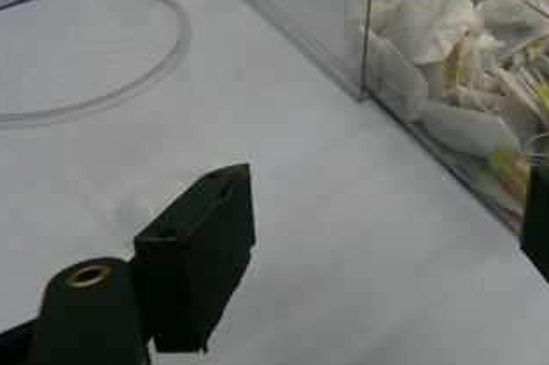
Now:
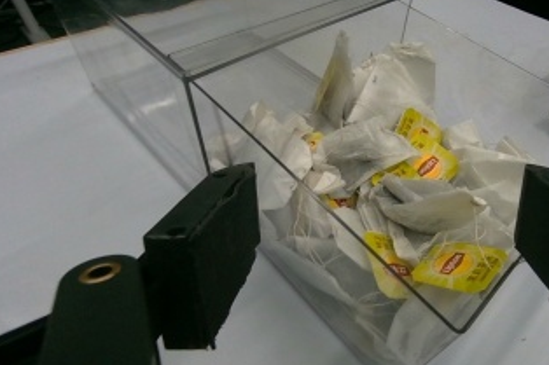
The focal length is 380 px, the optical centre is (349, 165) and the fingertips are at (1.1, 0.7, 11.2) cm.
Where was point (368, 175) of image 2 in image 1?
[523, 43]
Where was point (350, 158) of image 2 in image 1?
[509, 22]
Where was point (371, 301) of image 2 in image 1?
[537, 147]
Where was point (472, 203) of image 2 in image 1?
out of view
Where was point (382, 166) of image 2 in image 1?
[540, 34]
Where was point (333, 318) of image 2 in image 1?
[477, 181]
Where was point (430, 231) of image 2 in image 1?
out of view
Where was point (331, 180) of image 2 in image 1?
[490, 40]
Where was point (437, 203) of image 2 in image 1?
out of view
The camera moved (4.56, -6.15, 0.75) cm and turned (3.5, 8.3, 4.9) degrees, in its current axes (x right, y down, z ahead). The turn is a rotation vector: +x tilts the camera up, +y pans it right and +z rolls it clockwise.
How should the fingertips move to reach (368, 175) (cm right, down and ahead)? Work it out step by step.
In image 1: (523, 43)
Lens distortion: small
Corrected for the turn = (523, 43) rotated by (-3.5, -8.3, -4.9) degrees = (449, 62)
Shift in y = 62 - 175 = -113 px
Pixels from centre = 62 - 165 = -103 px
Depth = (focal length · move down - pixels from centre · move ahead) / shift = (380 · (-6.15) - (-103) · 0.75) / (-113) = (-2337 - (-77.25)) / (-113) = -2259.75 / (-113) = 20.0 cm
Right of the camera = (x - centre x) · depth / focal length = (368 - 349) · 20.0 / 380 = 1.0 cm
Down from the camera = (y - centre y) · depth / focal length = (175 - 165) · 20.0 / 380 = 0.5 cm
From the fingertips = (right, down, depth) - fingertips = (1.0, 0.5, 20.0) - (1.1, 0.7, 11.2) = (-0.1, -0.2, 8.8) cm
Between the fingers? no
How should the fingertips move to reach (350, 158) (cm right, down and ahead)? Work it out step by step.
In image 1: (509, 22)
Lens distortion: small
Corrected for the turn = (509, 22) rotated by (-3.5, -8.3, -4.9) degrees = (434, 44)
Shift in y = 44 - 158 = -114 px
Pixels from centre = 44 - 165 = -121 px
Depth = (focal length · move down - pixels from centre · move ahead) / shift = (380 · (-6.15) - (-121) · 0.75) / (-114) = (-2337 - (-90.75)) / (-114) = -2246.25 / (-114) = 19.7 cm
Right of the camera = (x - centre x) · depth / focal length = (350 - 349) · 19.7 / 380 = 0.1 cm
Down from the camera = (y - centre y) · depth / focal length = (158 - 165) · 19.7 / 380 = -0.4 cm
From the fingertips = (right, down, depth) - fingertips = (0.1, -0.4, 19.7) - (1.1, 0.7, 11.2) = (-1.0, -1.1, 8.5) cm
Between the fingers? no
